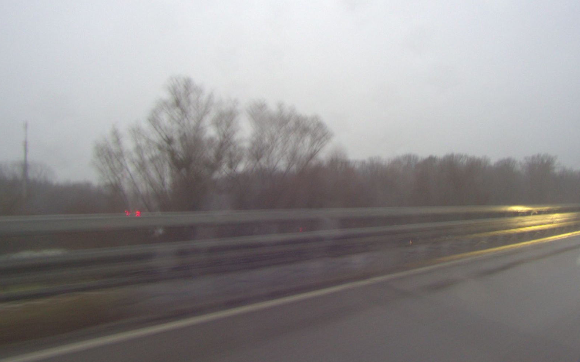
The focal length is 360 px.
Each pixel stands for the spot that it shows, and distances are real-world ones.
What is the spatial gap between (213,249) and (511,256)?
26082 millimetres

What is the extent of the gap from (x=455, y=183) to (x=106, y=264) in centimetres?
3441

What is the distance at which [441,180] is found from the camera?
109 ft

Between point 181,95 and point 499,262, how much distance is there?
8.89 metres

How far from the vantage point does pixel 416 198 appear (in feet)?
98.9

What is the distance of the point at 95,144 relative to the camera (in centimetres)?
5396

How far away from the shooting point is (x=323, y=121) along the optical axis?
133 ft

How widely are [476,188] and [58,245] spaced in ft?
96.4

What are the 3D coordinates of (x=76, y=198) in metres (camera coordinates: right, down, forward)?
(-25.10, 2.02, 42.52)

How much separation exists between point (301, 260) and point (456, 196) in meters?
13.6

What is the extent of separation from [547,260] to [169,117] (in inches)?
1578

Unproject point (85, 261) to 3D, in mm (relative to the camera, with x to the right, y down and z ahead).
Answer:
(-23441, 8918, 41195)

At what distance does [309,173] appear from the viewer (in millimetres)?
31159

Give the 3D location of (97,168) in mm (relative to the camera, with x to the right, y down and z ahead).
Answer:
(-28945, -1847, 54538)

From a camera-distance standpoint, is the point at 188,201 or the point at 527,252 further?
the point at 188,201

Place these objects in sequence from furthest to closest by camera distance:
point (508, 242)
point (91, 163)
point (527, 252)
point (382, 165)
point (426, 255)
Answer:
point (91, 163)
point (382, 165)
point (508, 242)
point (527, 252)
point (426, 255)

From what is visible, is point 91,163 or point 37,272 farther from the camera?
point 91,163

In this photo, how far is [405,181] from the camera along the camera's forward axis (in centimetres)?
3585

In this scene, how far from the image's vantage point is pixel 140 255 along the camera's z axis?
3984 centimetres

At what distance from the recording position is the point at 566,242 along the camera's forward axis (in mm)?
12268

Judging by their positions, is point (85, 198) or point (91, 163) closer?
point (85, 198)

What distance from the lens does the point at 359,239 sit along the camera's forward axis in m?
7.48

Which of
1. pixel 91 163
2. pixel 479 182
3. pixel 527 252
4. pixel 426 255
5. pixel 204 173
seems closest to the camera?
pixel 426 255
